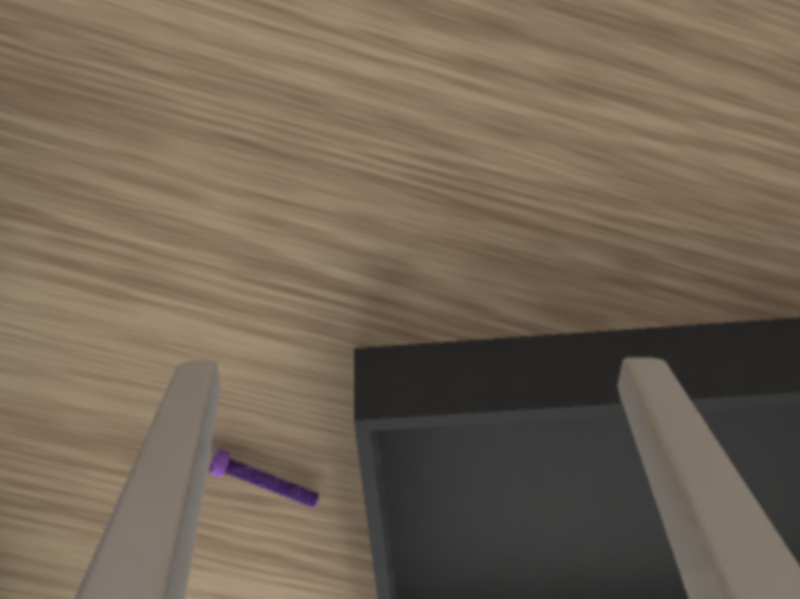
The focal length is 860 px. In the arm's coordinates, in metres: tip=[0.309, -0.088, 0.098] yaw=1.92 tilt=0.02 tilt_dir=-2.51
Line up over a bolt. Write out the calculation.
Bolt: pixel (260, 479)
Spot straight below the gripper: (395, 107)
Offset right in the image ≈ -0.048 m
Offset up in the image ≈ -0.146 m
Image right, in the arm's axes = (cos(yaw), sin(yaw)) = (cos(1.92), sin(1.92)) = (-0.342, 0.940)
Image up, in the arm's axes = (-sin(yaw), cos(yaw)) = (-0.940, -0.342)
Move = offset right × image right + offset up × image up = -0.048 × (-0.342, 0.940) + (-0.146) × (-0.940, -0.342) = (0.154, 0.005) m
Target = tip + move = (0.309, -0.088) + (0.154, 0.005) = (0.463, -0.083) m
Length of the move = √(0.154² + 0.005²) = 0.154 m
Already lined up (within 0.02 m)? 0.154 ≥ 0.02, so no
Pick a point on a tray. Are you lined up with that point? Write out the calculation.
Tray: pixel (591, 476)
Spot straight below the gripper: (395, 107)
Offset right in the image ≈ 0.073 m
Offset up in the image ≈ -0.149 m
Image right, in the arm's axes = (cos(yaw), sin(yaw)) = (cos(1.92), sin(1.92)) = (-0.342, 0.940)
Image up, in the arm's axes = (-sin(yaw), cos(yaw)) = (-0.940, -0.342)
Move = offset right × image right + offset up × image up = 0.073 × (-0.342, 0.940) + (-0.149) × (-0.940, -0.342) = (0.115, 0.120) m
Target = tip + move = (0.309, -0.088) + (0.115, 0.120) = (0.424, 0.032) m
Length of the move = √(0.115² + 0.120²) = 0.166 m
Lined up (within 0.02 m)? 0.166 ≥ 0.02, so no
